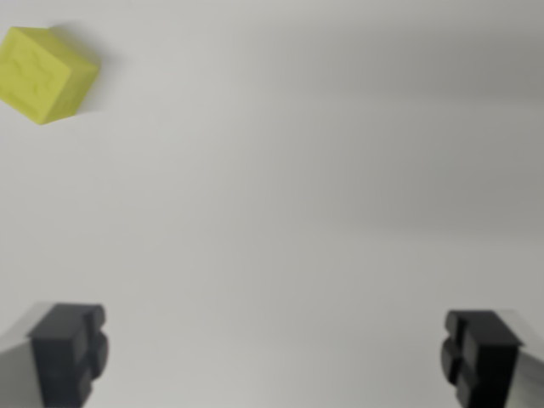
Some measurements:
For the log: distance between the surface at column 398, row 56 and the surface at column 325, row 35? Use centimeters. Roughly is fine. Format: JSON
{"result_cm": 6}

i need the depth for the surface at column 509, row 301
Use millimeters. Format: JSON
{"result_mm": 422}

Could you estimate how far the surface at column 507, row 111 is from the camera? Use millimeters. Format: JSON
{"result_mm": 374}

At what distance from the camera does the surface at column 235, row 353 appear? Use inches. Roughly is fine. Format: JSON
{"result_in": 18}

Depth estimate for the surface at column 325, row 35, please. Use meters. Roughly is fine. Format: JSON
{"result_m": 0.36}

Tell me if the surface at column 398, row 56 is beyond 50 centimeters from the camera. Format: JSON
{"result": false}

